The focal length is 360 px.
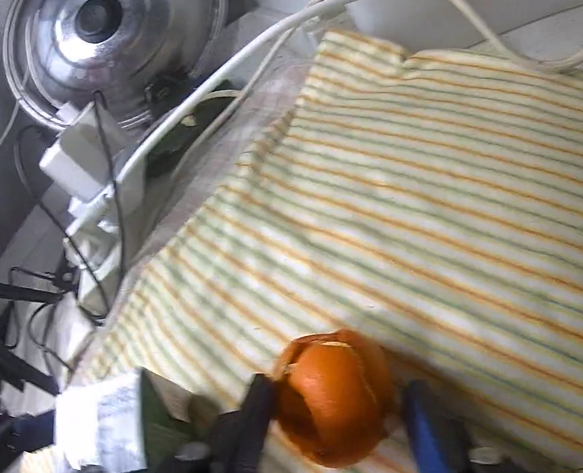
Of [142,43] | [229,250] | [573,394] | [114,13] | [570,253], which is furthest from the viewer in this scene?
[142,43]

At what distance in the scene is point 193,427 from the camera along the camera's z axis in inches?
5.80

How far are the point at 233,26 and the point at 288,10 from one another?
12.6 centimetres

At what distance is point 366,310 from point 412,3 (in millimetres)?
211

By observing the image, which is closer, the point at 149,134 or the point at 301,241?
the point at 301,241

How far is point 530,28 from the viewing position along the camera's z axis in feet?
0.728

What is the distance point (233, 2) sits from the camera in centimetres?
40.4

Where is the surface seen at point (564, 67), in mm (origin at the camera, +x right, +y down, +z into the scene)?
(150, -106, 149)

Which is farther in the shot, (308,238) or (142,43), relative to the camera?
(142,43)

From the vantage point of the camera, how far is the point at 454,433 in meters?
0.078

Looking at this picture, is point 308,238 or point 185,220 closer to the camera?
point 308,238

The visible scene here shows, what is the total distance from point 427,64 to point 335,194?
4.65 inches

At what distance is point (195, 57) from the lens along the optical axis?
427 mm

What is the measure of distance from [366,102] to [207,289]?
153mm

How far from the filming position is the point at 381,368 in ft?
0.339

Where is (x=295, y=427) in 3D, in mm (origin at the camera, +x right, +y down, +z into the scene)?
(0, 59, 101)

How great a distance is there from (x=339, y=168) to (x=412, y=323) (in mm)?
103

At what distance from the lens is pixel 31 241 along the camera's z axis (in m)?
0.512

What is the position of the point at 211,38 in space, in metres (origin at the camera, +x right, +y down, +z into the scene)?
(-0.110, -0.262, 0.420)

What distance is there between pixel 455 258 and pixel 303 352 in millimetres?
74

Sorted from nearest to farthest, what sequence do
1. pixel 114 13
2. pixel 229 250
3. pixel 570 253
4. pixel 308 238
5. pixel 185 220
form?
pixel 570 253
pixel 308 238
pixel 229 250
pixel 185 220
pixel 114 13

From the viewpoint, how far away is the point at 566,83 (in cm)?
15.3

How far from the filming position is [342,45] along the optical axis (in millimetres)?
230
